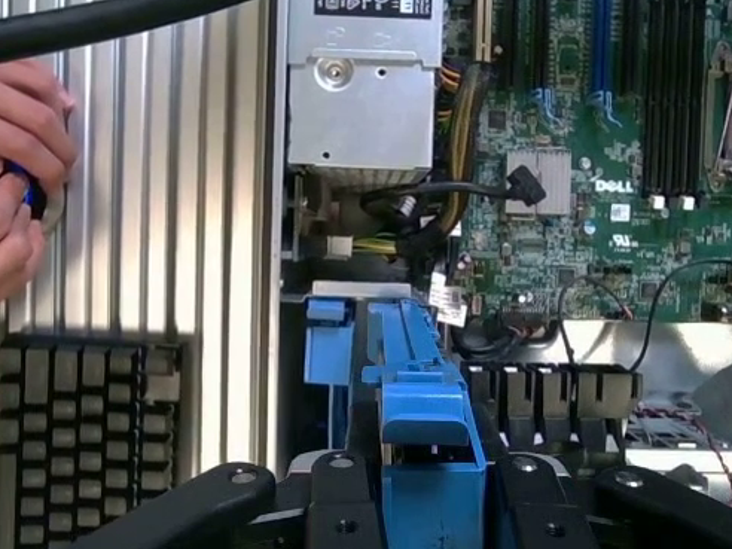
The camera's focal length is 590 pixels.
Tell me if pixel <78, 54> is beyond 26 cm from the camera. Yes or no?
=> Yes
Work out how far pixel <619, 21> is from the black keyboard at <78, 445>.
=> ~46.9 cm
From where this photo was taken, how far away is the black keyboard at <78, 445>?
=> ~40.1 cm
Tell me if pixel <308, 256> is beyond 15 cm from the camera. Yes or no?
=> Yes
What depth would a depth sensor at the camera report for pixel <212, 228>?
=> ~42.1 cm
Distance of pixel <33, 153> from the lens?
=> ~36.6 cm
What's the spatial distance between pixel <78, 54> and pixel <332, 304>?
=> ~29.5 cm
